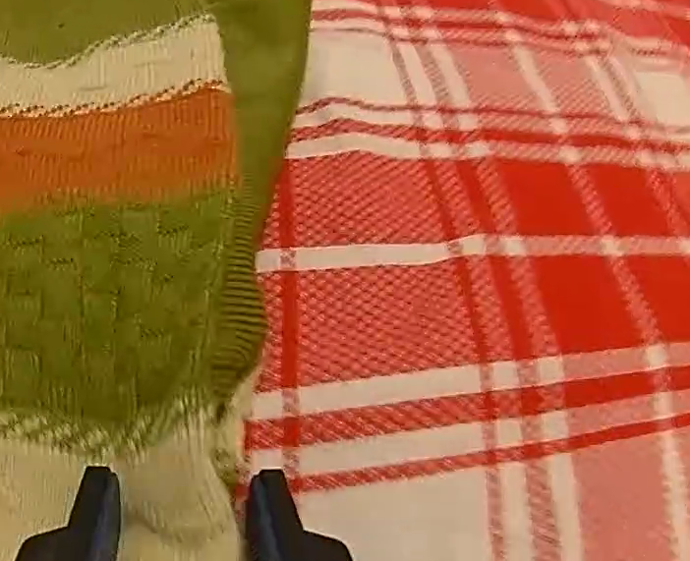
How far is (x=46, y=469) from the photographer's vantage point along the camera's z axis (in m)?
0.106

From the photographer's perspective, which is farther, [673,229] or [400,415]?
[673,229]

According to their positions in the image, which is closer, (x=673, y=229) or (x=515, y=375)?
(x=515, y=375)

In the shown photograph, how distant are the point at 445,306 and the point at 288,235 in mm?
46

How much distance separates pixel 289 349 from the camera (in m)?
0.144

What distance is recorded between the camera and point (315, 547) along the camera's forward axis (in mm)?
90

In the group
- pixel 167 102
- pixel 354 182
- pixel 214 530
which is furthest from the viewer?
pixel 354 182

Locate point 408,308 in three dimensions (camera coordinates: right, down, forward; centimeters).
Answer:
(1.7, 0.7, 15.7)

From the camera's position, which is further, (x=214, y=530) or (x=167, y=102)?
(x=167, y=102)

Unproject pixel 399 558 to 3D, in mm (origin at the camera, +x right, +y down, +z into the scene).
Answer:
(14, 58, 120)

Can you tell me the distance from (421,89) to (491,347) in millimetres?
103

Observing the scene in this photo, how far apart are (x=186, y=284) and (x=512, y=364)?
0.085 m

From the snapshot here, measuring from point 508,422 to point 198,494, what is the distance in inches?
3.05

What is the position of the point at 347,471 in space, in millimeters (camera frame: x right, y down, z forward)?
(2, 41, 129)

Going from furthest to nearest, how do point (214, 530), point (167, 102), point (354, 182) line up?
point (354, 182)
point (167, 102)
point (214, 530)

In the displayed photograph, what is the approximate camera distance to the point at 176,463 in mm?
109

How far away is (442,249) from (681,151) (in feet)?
0.458

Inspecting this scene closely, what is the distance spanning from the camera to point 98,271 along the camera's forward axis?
0.124m

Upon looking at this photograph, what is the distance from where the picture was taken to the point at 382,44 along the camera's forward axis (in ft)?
0.737

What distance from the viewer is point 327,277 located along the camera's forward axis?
0.518 ft

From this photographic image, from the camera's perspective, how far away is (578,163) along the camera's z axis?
207 millimetres

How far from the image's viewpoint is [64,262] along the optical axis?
12.4 centimetres

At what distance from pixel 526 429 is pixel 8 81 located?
18.0 cm
